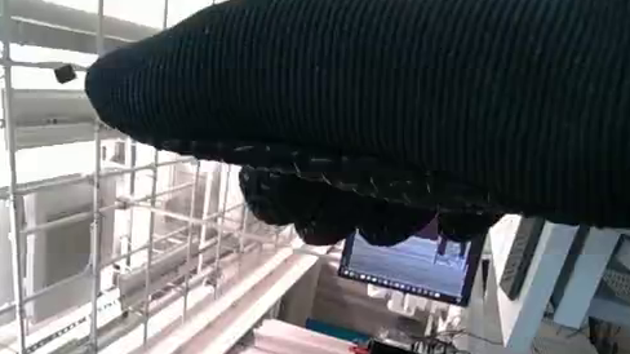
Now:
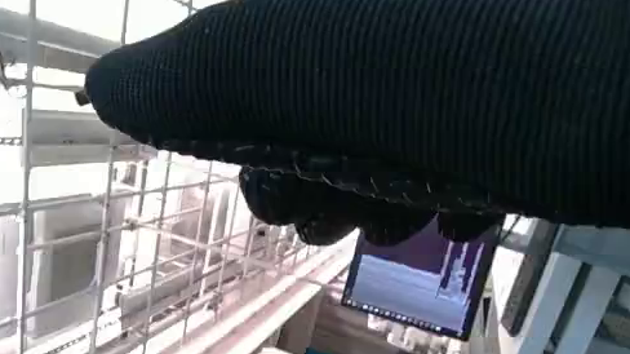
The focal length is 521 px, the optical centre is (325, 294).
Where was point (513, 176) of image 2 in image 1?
on the gripper
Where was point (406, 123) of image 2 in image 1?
on the gripper
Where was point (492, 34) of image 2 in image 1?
on the gripper
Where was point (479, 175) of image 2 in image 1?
on the gripper
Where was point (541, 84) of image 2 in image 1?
on the gripper
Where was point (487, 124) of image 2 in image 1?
on the gripper
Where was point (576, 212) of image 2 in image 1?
on the gripper
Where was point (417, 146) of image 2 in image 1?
on the gripper
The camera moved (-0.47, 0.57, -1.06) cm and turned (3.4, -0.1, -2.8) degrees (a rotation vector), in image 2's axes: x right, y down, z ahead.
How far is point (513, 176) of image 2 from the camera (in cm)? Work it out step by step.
Match in image 1: it moves with the camera, so can't triangulate
Depth by eye ≈ 6.2 cm
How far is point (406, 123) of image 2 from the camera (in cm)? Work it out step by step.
Match in image 1: it moves with the camera, so can't triangulate
Depth by eye ≈ 6.5 cm
